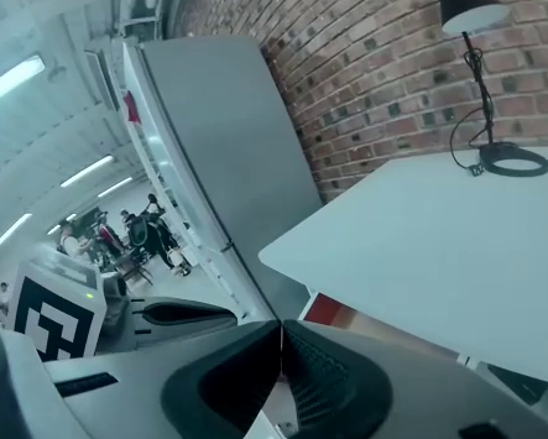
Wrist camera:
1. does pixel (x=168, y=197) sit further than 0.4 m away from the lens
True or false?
True.
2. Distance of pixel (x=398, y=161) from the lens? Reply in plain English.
Roughly 0.540 m.
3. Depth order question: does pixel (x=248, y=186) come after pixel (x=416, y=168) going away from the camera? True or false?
True.
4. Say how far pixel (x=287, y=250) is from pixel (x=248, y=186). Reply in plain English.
It comes to 0.429 m.
